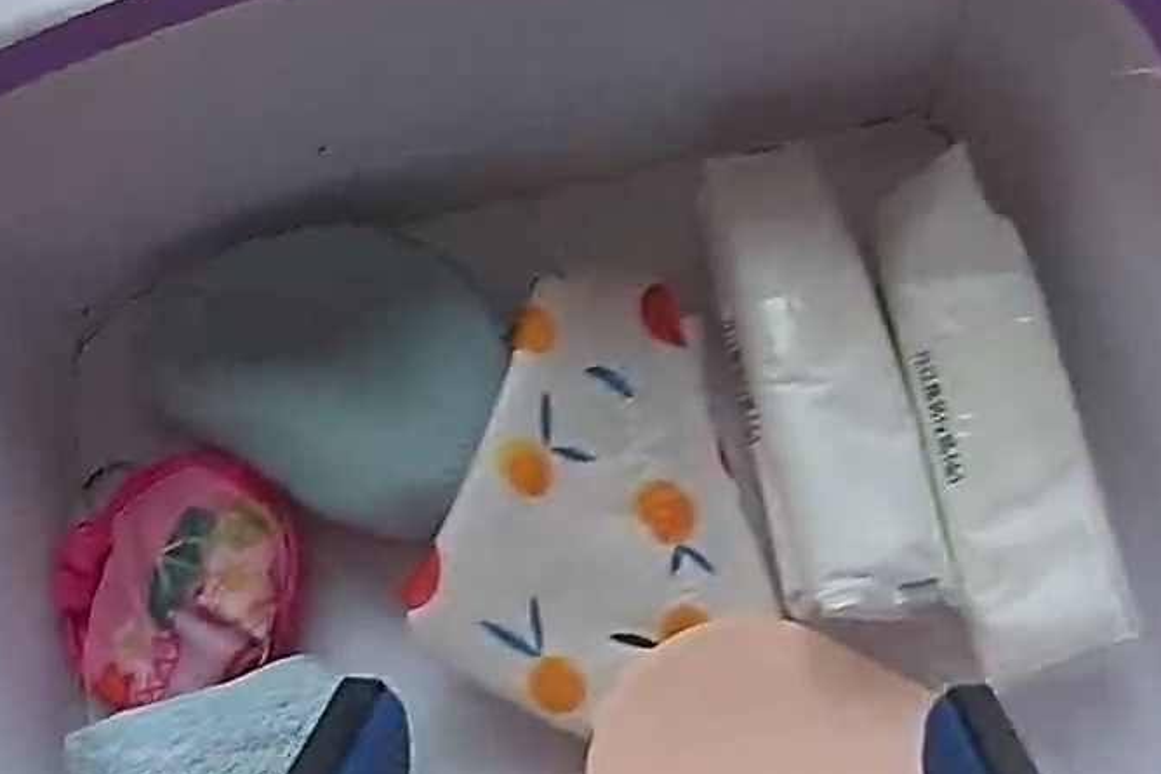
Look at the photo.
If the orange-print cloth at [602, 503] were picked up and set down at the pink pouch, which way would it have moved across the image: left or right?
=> Left.
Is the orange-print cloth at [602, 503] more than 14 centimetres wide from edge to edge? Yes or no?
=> No.
